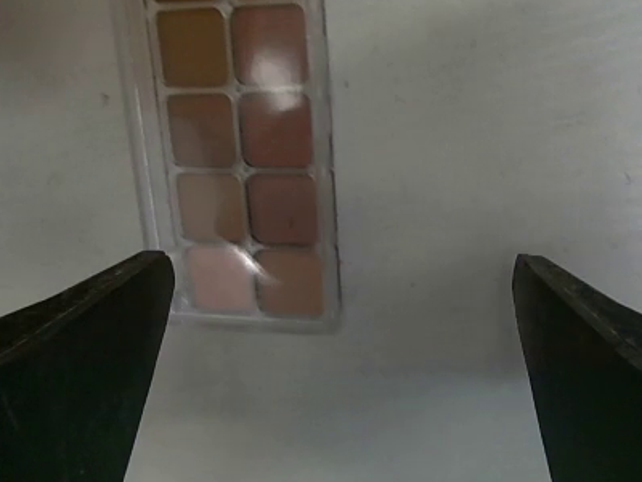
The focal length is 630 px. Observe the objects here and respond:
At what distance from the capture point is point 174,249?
18.5 cm

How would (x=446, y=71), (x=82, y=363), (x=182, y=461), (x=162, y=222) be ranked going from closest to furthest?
(x=82, y=363), (x=446, y=71), (x=162, y=222), (x=182, y=461)

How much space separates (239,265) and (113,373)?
62 millimetres

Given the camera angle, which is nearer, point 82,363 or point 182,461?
point 82,363

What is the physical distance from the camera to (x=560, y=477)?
0.117m

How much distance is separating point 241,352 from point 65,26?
10.5 centimetres

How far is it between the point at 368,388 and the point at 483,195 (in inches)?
2.62

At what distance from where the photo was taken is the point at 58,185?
0.190 metres

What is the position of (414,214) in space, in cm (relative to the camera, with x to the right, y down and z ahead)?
(2.4, -0.7, 16.3)

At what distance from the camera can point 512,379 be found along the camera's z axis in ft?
0.561

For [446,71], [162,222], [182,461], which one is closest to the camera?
[446,71]

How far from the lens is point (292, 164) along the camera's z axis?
16.4cm

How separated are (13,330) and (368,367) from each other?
10.4 centimetres

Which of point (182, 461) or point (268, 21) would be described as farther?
point (182, 461)

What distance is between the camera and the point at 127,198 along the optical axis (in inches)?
7.28

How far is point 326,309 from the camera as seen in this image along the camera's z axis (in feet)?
0.582

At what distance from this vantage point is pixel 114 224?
189 millimetres

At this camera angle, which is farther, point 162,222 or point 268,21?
point 162,222

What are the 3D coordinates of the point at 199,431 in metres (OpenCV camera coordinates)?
(-0.038, 0.060, 0.207)

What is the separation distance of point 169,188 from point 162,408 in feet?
0.245

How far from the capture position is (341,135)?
16.1cm

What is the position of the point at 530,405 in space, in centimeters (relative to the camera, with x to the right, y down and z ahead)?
(5.7, 4.5, 17.2)

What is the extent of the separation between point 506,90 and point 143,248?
112 mm
